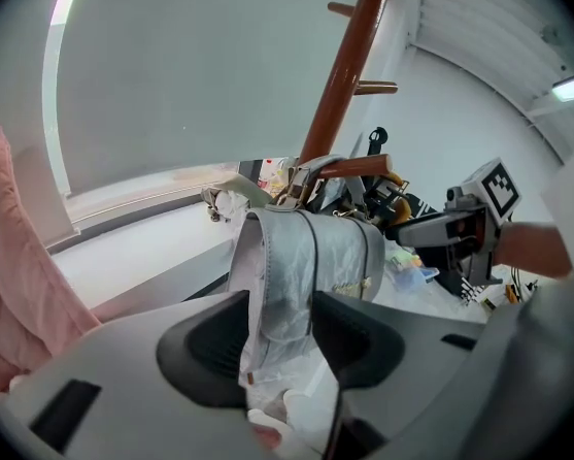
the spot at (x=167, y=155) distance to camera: 39 centimetres
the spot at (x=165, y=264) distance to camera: 43 centimetres
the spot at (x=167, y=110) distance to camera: 30 centimetres
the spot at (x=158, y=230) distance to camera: 51 centimetres
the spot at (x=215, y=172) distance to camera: 89 centimetres
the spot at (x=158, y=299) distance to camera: 45 centimetres
